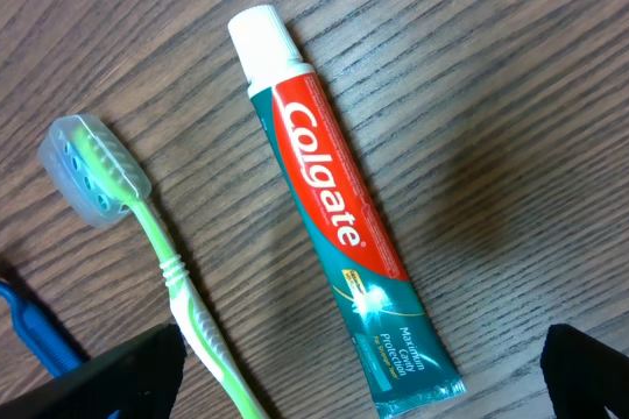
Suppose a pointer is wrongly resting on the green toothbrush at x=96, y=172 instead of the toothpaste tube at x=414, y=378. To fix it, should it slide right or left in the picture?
right
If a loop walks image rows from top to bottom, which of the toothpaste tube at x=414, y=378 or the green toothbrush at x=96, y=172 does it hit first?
the green toothbrush
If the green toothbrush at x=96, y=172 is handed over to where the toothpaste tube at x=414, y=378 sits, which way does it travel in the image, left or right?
right
